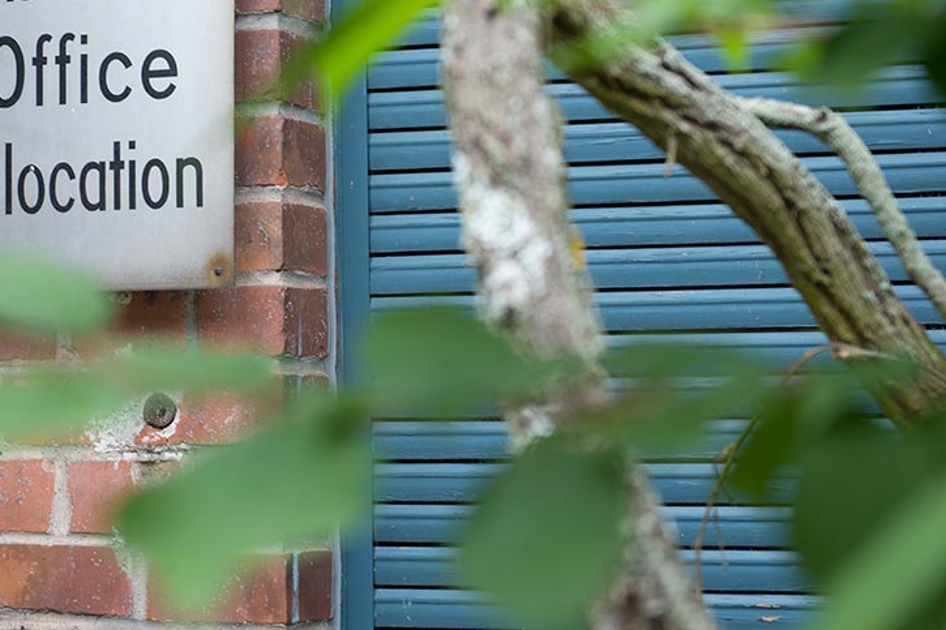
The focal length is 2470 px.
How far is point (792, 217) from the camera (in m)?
1.424
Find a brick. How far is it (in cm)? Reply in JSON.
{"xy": [9, 578], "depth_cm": 257.0}
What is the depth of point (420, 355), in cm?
118.2
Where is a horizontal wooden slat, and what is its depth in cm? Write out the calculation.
Position in the image: (594, 112)
Edge pixels: (367, 112), (934, 89)
Size in pixels = √((934 − 367)² + (112 − 89)²) = 567 px
Physical size ≈ 62.4 cm
Depth = focal length × physical size ÷ size in pixels = 2470 × 62.4 ÷ 567 = 271.8 cm
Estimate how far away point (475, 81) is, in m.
1.289
